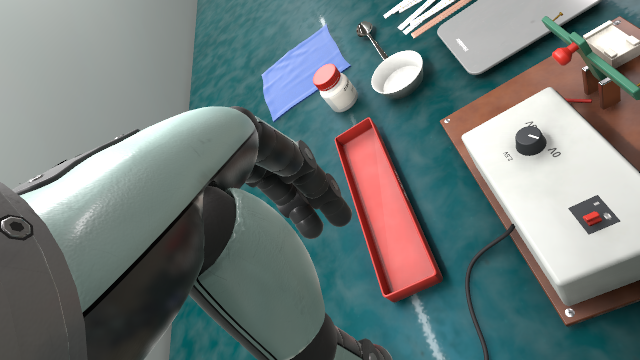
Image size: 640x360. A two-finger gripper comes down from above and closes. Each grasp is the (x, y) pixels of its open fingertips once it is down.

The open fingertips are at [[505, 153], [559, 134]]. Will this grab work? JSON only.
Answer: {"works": true}

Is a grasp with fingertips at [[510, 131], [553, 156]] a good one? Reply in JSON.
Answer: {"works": true}

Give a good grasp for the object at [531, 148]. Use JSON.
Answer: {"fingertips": [[507, 150], [556, 135]]}

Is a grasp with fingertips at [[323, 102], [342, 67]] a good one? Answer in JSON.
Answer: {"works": true}

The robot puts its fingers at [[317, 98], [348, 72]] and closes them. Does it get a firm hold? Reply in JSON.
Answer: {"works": true}

